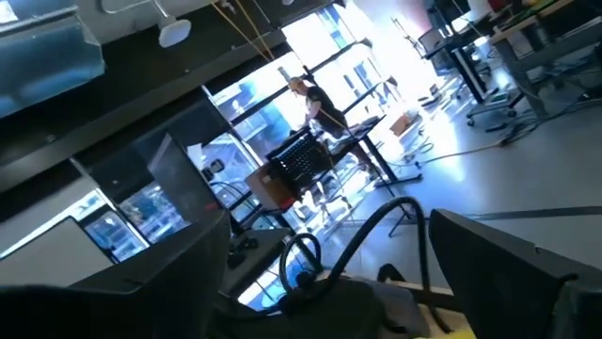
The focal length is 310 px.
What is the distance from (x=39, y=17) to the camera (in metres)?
2.022

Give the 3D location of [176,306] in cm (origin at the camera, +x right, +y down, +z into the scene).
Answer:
(-3.0, 3.2, 7.1)

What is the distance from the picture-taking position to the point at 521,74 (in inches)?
117.34

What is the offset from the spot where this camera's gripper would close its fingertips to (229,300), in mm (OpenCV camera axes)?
(-108, 146, 276)

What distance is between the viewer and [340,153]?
2877mm

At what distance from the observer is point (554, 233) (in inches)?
67.55

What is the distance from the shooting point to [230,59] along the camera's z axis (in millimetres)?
3740

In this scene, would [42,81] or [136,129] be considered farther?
[136,129]

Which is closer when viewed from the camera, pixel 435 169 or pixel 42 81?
pixel 42 81

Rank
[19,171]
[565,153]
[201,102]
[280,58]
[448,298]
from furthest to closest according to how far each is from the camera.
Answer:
[280,58] → [201,102] → [19,171] → [565,153] → [448,298]

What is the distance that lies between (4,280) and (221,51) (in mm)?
3002

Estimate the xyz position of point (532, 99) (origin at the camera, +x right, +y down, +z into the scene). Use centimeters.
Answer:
(225.1, -71.1, 301.3)

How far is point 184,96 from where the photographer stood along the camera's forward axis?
3.590 metres

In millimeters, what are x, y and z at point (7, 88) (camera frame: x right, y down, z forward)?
(-2126, -580, 2152)

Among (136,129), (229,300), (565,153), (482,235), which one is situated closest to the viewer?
(482,235)

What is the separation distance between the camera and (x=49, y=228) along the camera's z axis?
2637 mm

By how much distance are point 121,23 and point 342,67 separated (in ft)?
8.745

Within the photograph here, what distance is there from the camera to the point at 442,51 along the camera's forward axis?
3949mm

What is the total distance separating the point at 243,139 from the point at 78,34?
1894 millimetres

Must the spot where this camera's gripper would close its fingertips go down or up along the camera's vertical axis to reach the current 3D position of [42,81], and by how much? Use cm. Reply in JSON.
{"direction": "up", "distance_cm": 69.7}

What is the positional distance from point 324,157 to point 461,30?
2.419 meters

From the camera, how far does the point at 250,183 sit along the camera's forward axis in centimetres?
268.6

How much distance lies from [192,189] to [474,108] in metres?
4.017

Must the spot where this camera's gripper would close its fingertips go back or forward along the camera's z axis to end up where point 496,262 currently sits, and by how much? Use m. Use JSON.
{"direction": "back", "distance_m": 0.034}

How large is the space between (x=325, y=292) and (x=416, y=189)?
3.232m

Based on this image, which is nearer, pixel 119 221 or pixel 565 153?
pixel 565 153

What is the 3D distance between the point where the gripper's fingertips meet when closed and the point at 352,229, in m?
3.344
